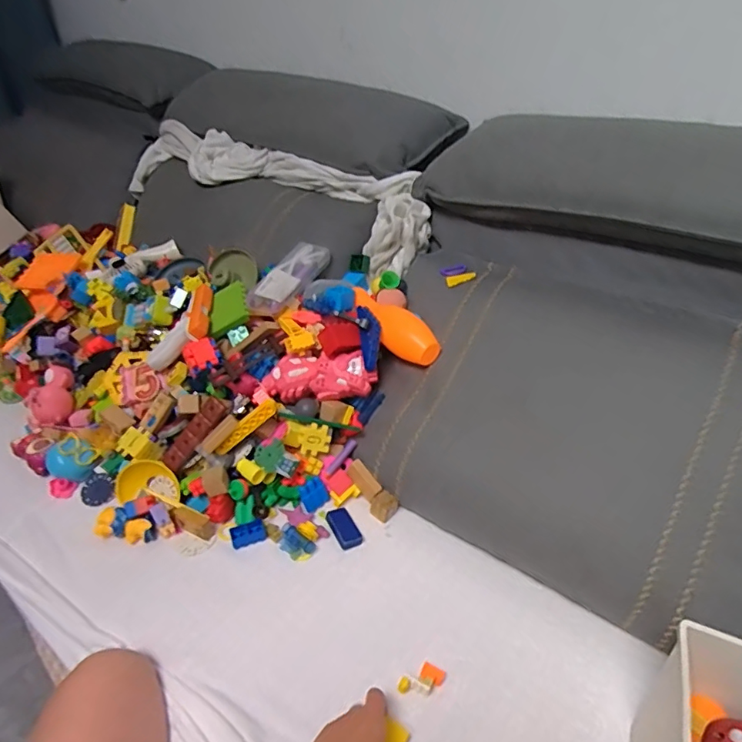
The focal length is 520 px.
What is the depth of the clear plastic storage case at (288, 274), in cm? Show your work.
Edges: (253, 313), (323, 247)
Physical span ~ 16.4 cm
Span in pixels = sqrt((323 - 253)**2 + (313 - 247)**2) = 96 px
Distance from the camera = focal length * physical span / span in pixels = 520 * 16.4 / 96 = 88.8 cm
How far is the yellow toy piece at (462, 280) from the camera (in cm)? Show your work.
Edges: (445, 283), (476, 276)
Physical span ~ 5.2 cm
Span in pixels = sqrt((476 - 445)**2 + (283 - 276)**2) = 32 px
Distance from the camera = focal length * physical span / span in pixels = 520 * 5.2 / 32 = 84.5 cm
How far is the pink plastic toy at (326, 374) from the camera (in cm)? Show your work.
Edges: (260, 384), (378, 375)
Physical span ~ 18.1 cm
Span in pixels = sqrt((378 - 260)**2 + (384 - 375)**2) = 118 px
Distance from the camera = focal length * physical span / span in pixels = 520 * 18.1 / 118 = 79.8 cm
